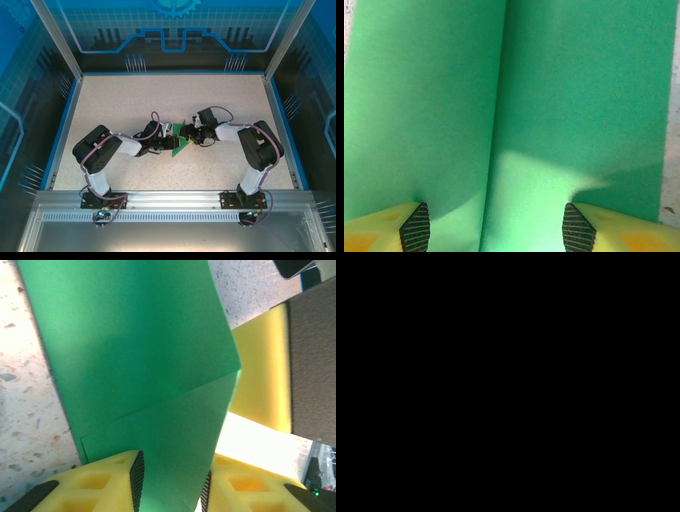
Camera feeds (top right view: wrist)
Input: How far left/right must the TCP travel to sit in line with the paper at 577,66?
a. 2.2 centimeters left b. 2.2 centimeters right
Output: b
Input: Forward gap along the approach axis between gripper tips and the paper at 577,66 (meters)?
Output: 0.007 meters.
